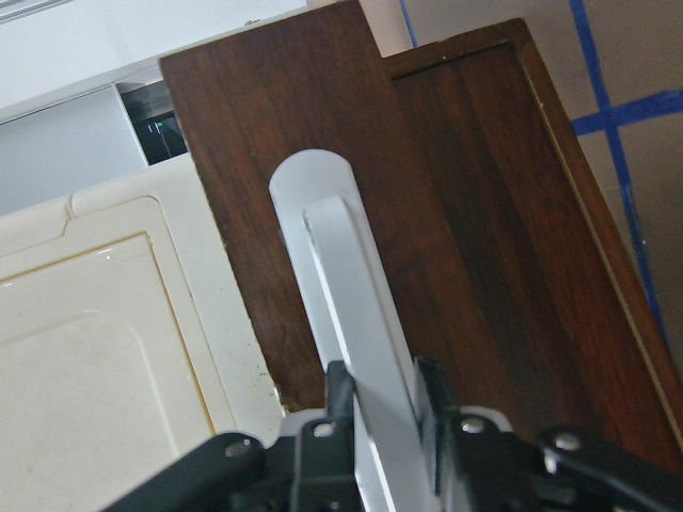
Judge whether the spot at <440, 325> lies more than 100 mm away from the camera. Answer yes or no. -> yes
How much distance separates the camera from the handle at <339, 309>, in millimeters? -> 144
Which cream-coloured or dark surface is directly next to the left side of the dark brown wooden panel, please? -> The cream-coloured panel
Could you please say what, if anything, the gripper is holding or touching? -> The gripper is holding a long white piece with a raised ridge along it.
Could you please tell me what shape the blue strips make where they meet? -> A cross
How far away does the spot at <603, 233> sit from the point where this was shot, in millimeters? -> 282
In this picture, how far from the camera is the spot at <328, 249>, in millimeters? -> 146
